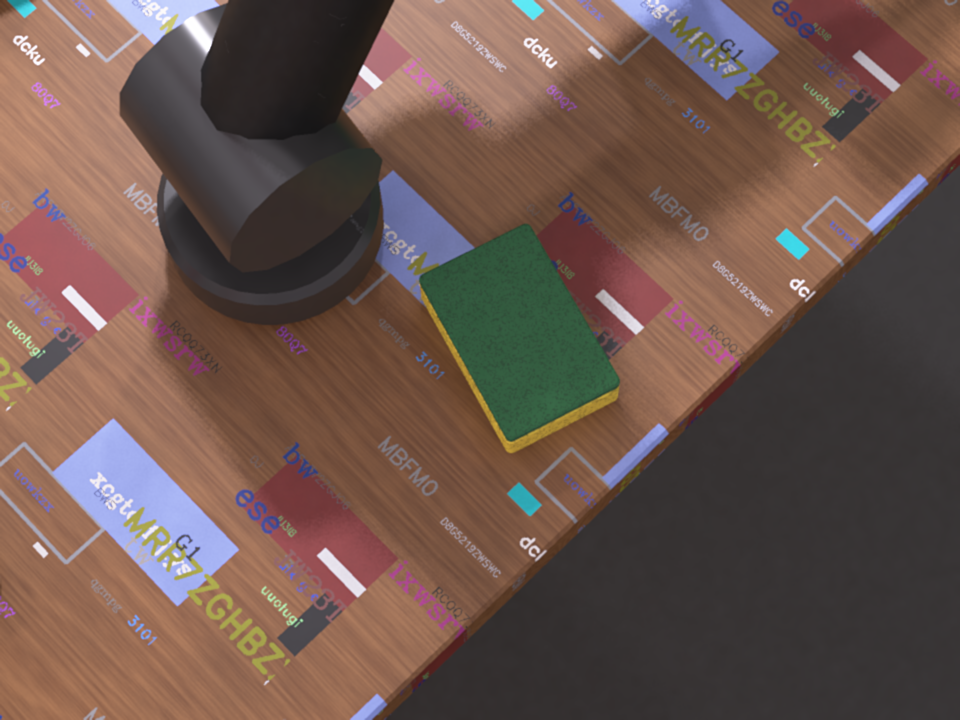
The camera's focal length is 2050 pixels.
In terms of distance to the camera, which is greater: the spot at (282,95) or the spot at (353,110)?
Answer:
The spot at (353,110) is farther.
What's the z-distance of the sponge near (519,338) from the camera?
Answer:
I'd estimate 0.942 m.
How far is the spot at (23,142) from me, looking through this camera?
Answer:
Maybe 1.006 m.
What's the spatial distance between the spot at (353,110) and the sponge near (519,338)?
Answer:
I get 0.154 m.
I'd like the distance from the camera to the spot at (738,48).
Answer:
That's 1.016 m.
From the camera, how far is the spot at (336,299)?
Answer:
The depth is 0.965 m.
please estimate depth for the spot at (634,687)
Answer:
1.586 m, roughly.
